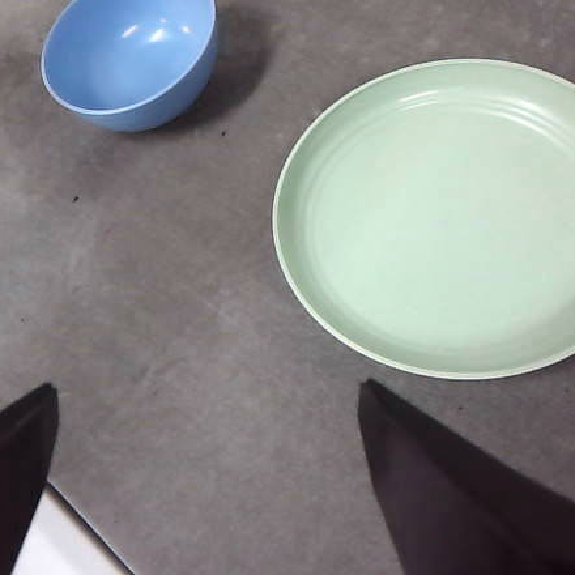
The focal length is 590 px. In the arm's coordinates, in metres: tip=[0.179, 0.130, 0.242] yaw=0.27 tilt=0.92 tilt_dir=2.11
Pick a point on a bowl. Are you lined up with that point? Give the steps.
Bowl: pixel (130, 46)
Where the gripper would land, going straight down: (347, 511)
Error right in the image ≈ -0.131 m
Error up in the image ≈ 0.349 m
Image right, in the arm's axes = (cos(yaw), sin(yaw)) = (cos(0.27), sin(0.27)) = (0.964, 0.267)
Image up, in the arm's axes = (-sin(yaw), cos(yaw)) = (-0.267, 0.964)
Move = error right × image right + error up × image up = -0.131 × (0.964, 0.267) + 0.349 × (-0.267, 0.964) = (-0.219, 0.301) m
Target = tip + move = (0.179, 0.130) + (-0.219, 0.301) = (-0.040, 0.431) m
Length of the move = √((-0.219)² + 0.301²) = 0.372 m
Lined up (within 0.02 m)? 0.372 ≥ 0.02, so no
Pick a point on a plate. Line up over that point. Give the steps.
Plate: pixel (452, 216)
Where the gripper would land, going straight down: (347, 511)
Error right in the image ≈ 0.080 m
Error up in the image ≈ 0.158 m
Image right, in the arm's axes = (cos(yaw), sin(yaw)) = (cos(0.27), sin(0.27)) = (0.964, 0.267)
Image up, in the arm's axes = (-sin(yaw), cos(yaw)) = (-0.267, 0.964)
Move = error right × image right + error up × image up = 0.080 × (0.964, 0.267) + 0.158 × (-0.267, 0.964) = (0.035, 0.174) m
Target = tip + move = (0.179, 0.130) + (0.035, 0.174) = (0.214, 0.304) m
Length of the move = √(0.035² + 0.174²) = 0.177 m
Lined up to begin with (within 0.02 m)? 0.177 ≥ 0.02, so no
